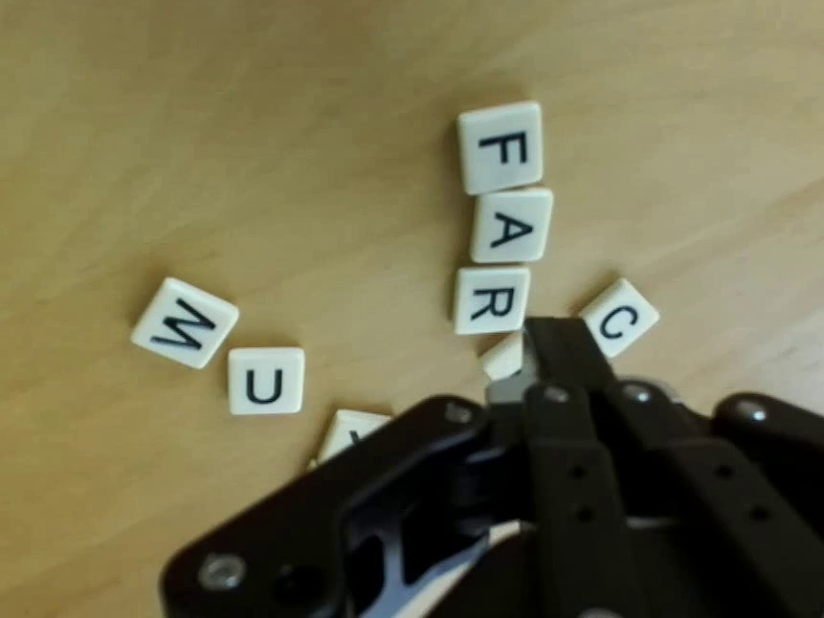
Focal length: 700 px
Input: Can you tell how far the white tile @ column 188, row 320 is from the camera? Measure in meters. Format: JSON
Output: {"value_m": 0.161}
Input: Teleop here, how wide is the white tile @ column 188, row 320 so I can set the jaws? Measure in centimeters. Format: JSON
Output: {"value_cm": 1.8}
